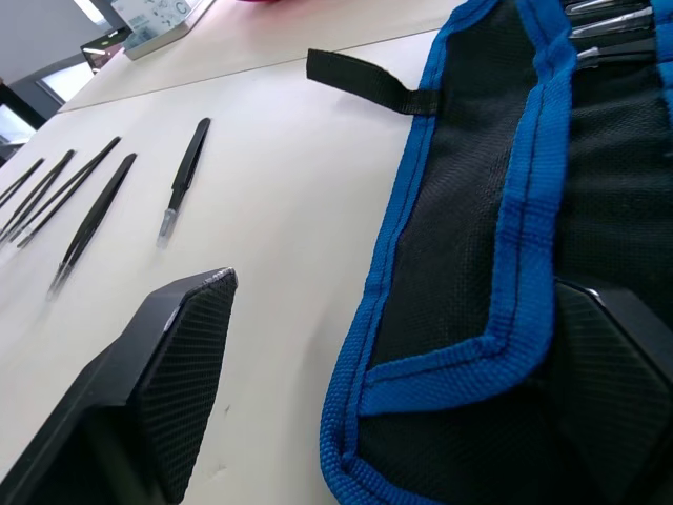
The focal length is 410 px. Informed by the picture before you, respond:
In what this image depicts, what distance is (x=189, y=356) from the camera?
72 mm

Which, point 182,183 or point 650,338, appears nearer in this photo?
point 650,338

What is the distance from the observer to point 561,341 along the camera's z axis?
77mm

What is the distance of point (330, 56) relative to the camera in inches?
8.03

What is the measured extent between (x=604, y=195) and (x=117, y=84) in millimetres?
610

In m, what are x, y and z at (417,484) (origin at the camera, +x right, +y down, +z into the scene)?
(0.018, 0.051, 0.090)

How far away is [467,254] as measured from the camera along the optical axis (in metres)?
0.102

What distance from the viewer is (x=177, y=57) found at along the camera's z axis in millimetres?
483

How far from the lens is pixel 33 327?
0.258 meters

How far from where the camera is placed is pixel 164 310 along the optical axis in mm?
72

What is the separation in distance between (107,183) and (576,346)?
0.358m

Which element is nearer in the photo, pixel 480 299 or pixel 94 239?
pixel 480 299

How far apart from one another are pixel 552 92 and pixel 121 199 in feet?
0.980

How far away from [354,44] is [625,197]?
0.738 ft

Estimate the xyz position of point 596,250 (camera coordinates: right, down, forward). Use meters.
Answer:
(0.059, 0.000, 0.093)

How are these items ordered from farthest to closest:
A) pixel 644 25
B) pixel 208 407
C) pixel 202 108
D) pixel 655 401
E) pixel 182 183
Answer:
1. pixel 202 108
2. pixel 182 183
3. pixel 644 25
4. pixel 208 407
5. pixel 655 401

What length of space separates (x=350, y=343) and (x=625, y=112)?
0.100m

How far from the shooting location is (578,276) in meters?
0.085

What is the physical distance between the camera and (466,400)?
0.087 meters

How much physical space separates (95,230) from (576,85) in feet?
1.010

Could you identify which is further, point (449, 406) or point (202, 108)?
point (202, 108)

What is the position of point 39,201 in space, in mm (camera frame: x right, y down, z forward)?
(-294, -50, 404)

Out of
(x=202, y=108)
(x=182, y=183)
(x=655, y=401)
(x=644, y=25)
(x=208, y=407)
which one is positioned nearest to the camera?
(x=655, y=401)
